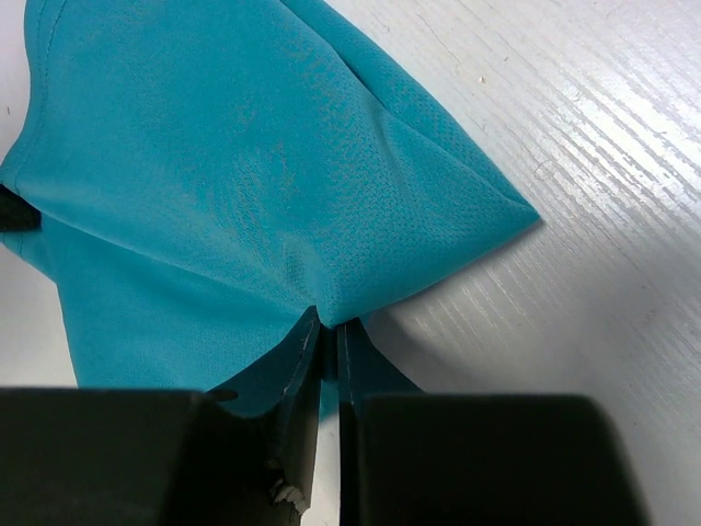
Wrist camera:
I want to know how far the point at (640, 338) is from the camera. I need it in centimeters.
10.8

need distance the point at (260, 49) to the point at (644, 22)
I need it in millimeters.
120

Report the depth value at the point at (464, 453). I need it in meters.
0.031

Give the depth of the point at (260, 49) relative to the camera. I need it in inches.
6.2

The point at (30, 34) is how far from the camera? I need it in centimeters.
26.1

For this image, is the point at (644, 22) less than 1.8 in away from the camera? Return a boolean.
False

